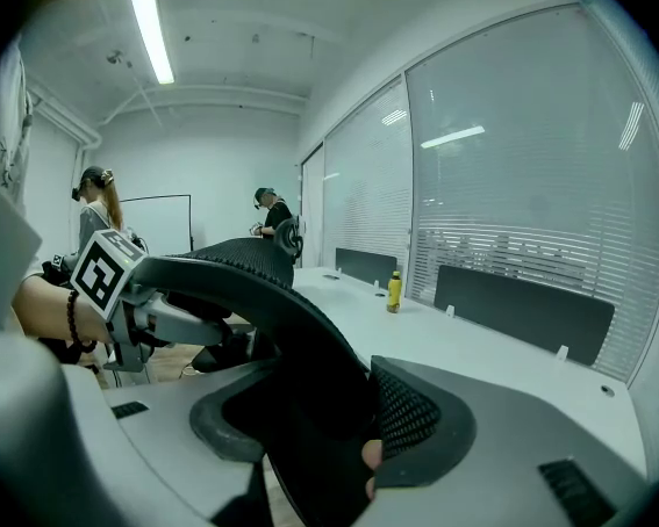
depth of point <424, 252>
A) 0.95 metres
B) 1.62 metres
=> A)
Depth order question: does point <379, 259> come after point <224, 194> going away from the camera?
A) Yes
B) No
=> B)
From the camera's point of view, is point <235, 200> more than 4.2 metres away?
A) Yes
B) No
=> B)
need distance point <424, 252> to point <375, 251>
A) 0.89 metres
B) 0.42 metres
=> B)
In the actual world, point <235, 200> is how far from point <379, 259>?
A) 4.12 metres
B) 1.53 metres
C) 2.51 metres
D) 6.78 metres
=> C)
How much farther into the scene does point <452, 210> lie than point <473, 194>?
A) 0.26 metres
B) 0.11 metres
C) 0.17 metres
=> B)
